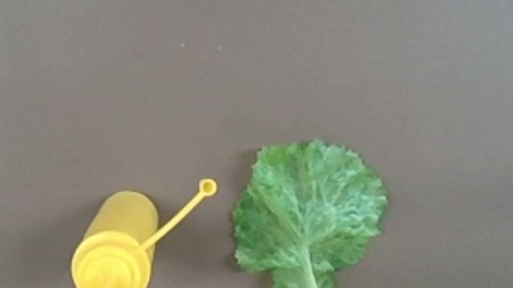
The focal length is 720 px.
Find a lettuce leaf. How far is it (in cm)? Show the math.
Pixel: (309, 207)
Edges: (235, 228), (356, 261)
Size in the image = sqrt((356 - 235)^2 + (261 - 228)^2) = 125 px
True size ≈ 9.9 cm
Depth = focal length * true size / size in the image = 720 * 9.9 / 125 = 57.0 cm
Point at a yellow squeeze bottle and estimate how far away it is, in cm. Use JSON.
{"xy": [113, 257], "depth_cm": 41.7}
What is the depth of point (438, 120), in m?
0.555
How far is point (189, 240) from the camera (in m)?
0.570
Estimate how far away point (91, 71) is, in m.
0.553
